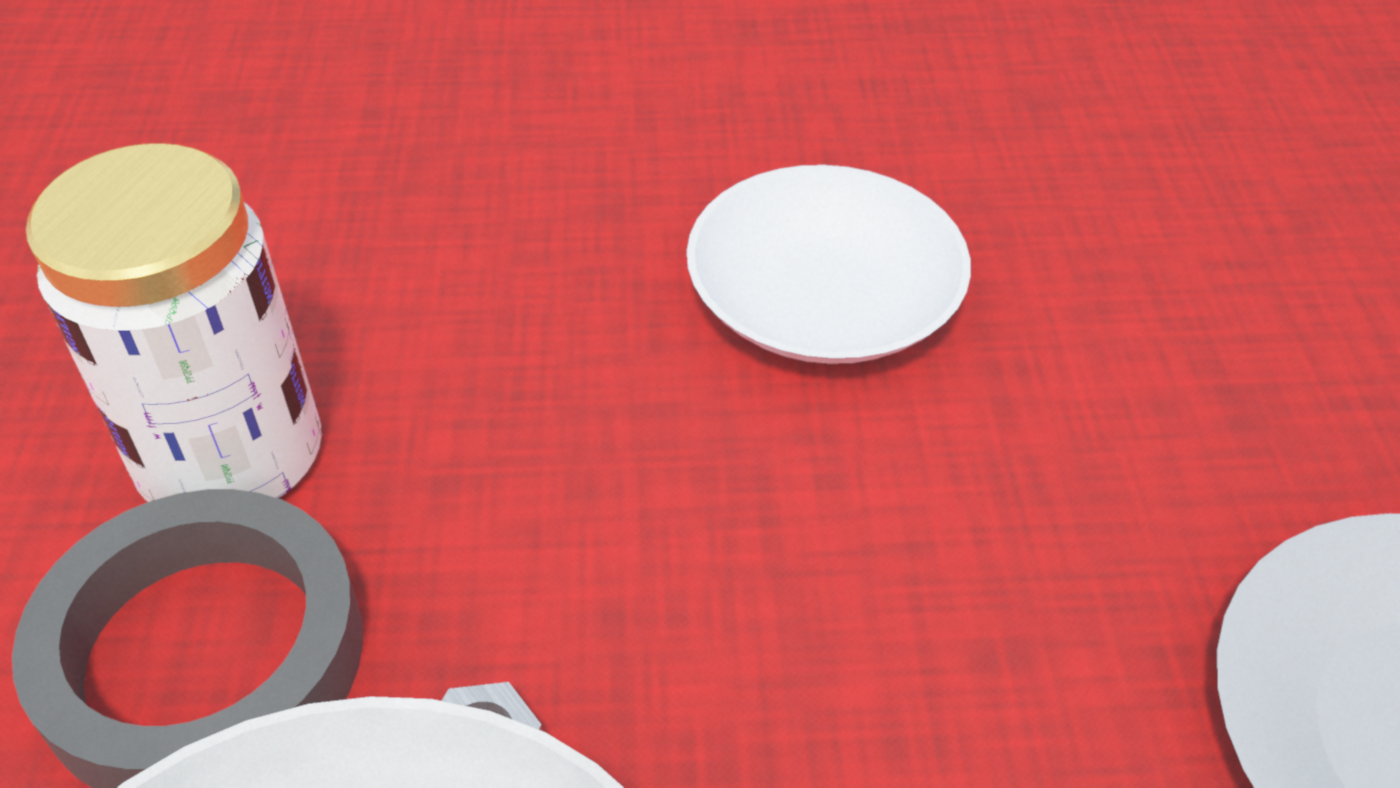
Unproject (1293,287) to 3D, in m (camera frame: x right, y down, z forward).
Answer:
(0.250, -0.045, 0.576)

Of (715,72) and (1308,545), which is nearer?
(1308,545)

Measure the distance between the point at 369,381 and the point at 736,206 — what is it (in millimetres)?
168

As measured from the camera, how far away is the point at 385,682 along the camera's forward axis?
0.45 metres

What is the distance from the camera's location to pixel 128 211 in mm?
418

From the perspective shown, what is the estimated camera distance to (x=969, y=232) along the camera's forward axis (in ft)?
1.96

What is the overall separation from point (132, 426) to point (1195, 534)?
1.207 ft

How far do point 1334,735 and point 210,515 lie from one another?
373mm

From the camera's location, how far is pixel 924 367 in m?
0.54

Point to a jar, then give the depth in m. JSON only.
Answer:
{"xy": [176, 321], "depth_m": 0.415}

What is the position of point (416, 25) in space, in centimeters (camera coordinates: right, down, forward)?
(-14.5, -18.8, 70.0)

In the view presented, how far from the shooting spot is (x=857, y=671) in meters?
0.45

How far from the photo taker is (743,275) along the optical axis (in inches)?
22.44

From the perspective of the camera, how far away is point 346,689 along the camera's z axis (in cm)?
44.2

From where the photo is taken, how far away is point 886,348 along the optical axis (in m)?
0.52

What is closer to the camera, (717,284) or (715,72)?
(717,284)

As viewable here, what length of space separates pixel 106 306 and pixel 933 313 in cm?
30.1

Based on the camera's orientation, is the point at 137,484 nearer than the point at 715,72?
Yes
